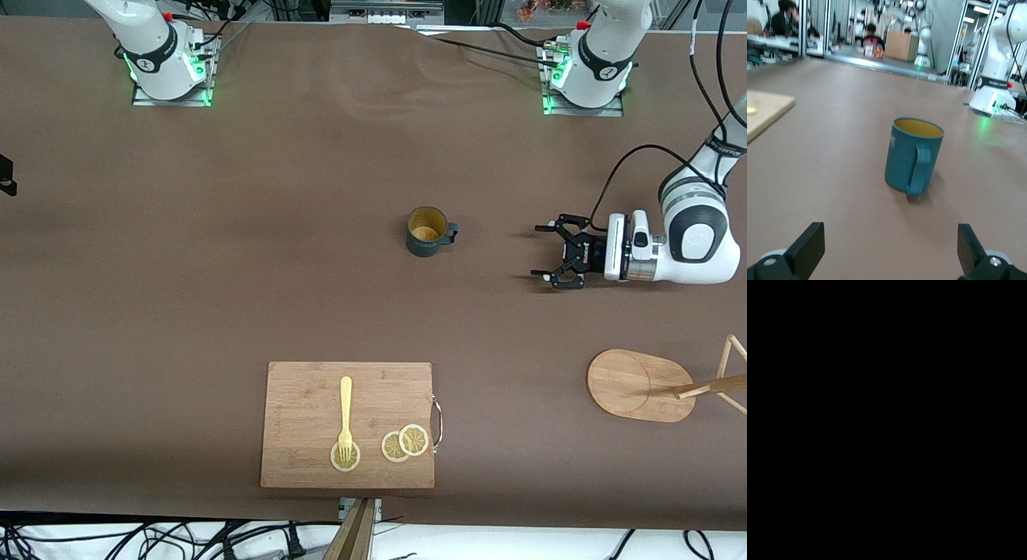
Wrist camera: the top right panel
The estimated width of the cup at (x=913, y=154) is 7.2 cm.
Relative to the camera, the cup at (x=913, y=154) sits at a depth of 31.2 cm.
End to end, the cup at (x=913, y=154) spans about 12.2 cm.
